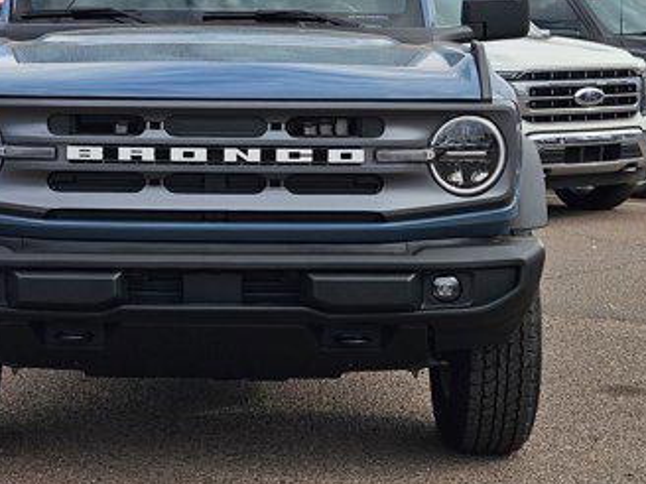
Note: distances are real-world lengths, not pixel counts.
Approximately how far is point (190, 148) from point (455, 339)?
926 mm

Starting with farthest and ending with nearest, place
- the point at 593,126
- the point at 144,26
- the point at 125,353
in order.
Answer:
the point at 593,126 → the point at 144,26 → the point at 125,353

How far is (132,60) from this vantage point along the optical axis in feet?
15.2

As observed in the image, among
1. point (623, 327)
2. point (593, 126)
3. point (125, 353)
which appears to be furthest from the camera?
point (593, 126)

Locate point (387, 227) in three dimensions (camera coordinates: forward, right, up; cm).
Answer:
(440, 18, 4)

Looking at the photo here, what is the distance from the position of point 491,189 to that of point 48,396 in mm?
2268

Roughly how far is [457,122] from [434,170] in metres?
0.16

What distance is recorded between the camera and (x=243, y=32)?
5299 mm

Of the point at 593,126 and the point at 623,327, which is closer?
the point at 623,327

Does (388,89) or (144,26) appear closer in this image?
(388,89)

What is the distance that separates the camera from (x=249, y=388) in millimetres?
6240

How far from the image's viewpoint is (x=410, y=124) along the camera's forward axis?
446 centimetres

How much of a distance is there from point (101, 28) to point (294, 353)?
158cm

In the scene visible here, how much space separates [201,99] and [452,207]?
762 millimetres

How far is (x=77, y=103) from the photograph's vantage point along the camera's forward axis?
435 cm

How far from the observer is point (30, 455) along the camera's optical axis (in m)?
5.11

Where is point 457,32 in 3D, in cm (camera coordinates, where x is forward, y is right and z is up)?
(555, 47, 73)

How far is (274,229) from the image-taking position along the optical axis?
435cm

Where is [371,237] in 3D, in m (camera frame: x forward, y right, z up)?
(4.40, 0.13, 0.01)

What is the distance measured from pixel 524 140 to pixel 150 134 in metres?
1.14

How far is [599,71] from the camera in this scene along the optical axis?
1213 centimetres

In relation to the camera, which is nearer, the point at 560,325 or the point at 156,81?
the point at 156,81

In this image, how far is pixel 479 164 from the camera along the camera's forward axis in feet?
14.8
